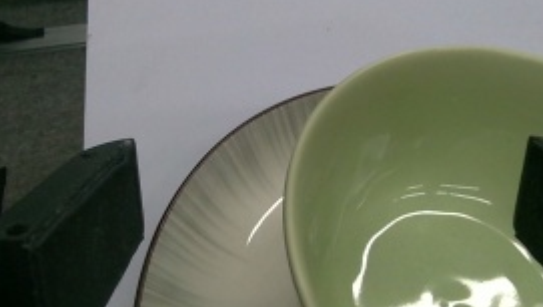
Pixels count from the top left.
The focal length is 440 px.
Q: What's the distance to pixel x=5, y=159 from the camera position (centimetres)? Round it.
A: around 94 centimetres
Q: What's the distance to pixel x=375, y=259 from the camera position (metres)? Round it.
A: around 0.16 metres
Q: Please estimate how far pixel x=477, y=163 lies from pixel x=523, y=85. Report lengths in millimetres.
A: around 35 millimetres
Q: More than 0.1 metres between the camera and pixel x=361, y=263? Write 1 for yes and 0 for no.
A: 1
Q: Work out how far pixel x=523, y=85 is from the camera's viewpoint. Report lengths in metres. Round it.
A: around 0.14 metres
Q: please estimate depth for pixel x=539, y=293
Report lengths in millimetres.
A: around 156 millimetres
